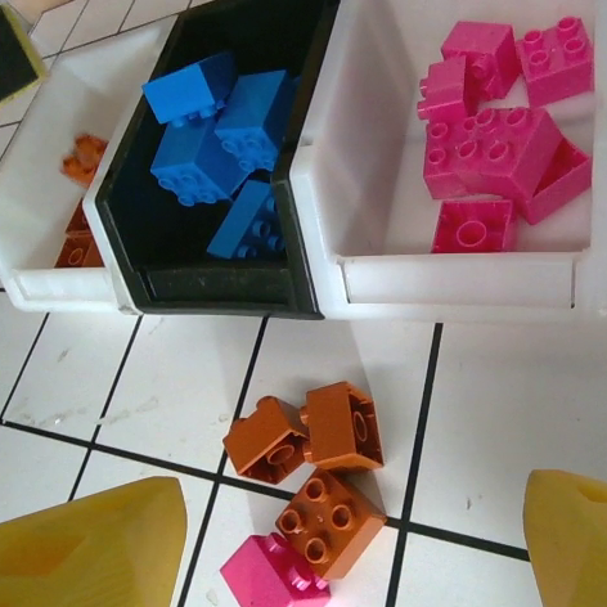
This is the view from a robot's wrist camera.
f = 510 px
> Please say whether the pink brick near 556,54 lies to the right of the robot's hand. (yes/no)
Yes
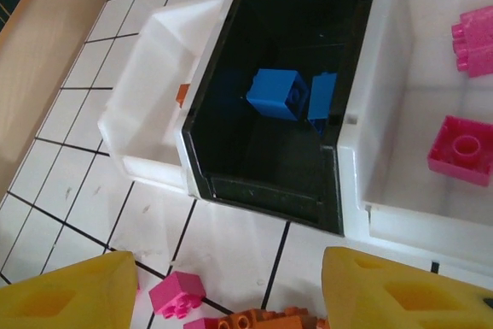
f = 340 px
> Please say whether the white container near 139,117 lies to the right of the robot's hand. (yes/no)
No
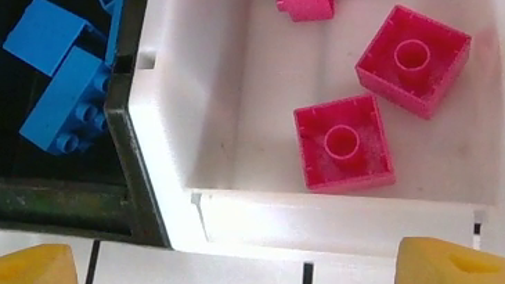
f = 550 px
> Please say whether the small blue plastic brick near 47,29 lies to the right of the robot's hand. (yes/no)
No
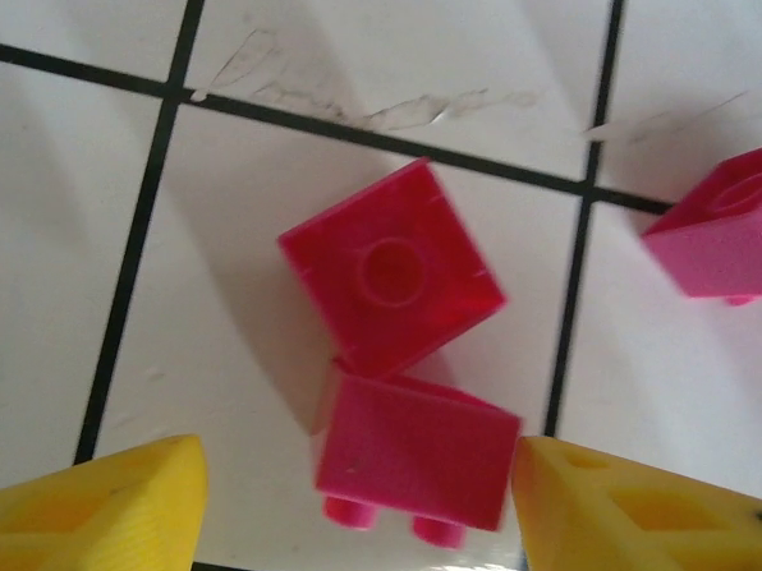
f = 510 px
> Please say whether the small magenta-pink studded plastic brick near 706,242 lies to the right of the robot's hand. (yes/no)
Yes
